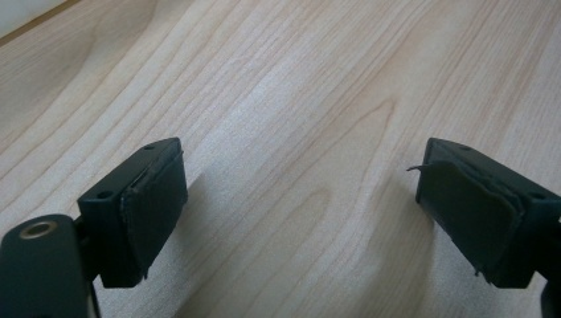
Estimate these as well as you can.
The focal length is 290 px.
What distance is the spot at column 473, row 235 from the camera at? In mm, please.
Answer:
About 69mm.
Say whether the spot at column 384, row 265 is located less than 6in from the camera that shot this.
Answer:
Yes.
